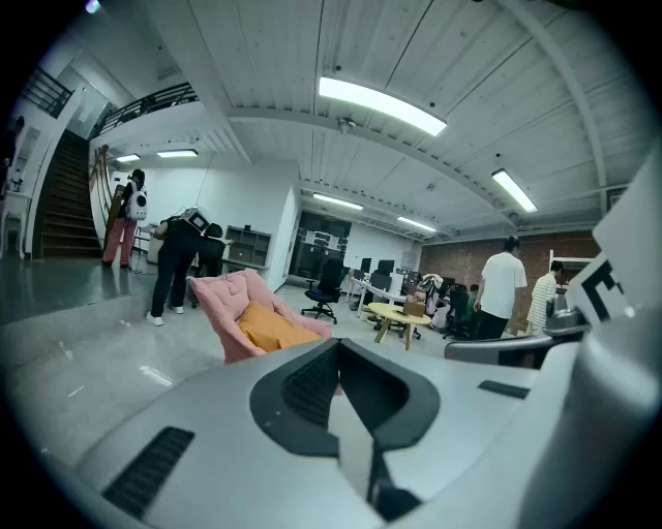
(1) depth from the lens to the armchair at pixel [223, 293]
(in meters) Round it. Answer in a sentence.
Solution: From where the picture was taken, the armchair at pixel [223, 293] is about 0.6 m away.
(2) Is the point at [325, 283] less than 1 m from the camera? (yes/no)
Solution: no
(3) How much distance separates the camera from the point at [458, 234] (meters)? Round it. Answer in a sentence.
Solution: In camera coordinates, the point at [458, 234] has a depth of 4.1 m.
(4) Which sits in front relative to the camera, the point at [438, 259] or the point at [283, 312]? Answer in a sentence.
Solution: The nearer to the camera, of the point at [438, 259] and the point at [283, 312], is the point at [283, 312].
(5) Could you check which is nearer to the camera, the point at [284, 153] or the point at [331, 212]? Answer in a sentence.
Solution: When the point at [284, 153] and the point at [331, 212] are compared by distance to the camera, the closer is the point at [284, 153].
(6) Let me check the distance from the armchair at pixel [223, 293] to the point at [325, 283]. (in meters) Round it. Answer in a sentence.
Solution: The real-world distance between the armchair at pixel [223, 293] and the point at [325, 283] is approximately 2.2 m.
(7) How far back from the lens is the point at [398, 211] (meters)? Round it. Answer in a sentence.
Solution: From where the picture was taken, the point at [398, 211] is about 3.8 m away.
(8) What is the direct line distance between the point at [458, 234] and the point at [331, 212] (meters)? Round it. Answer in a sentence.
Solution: The actual distance between the point at [458, 234] and the point at [331, 212] is close to 4.1 m.
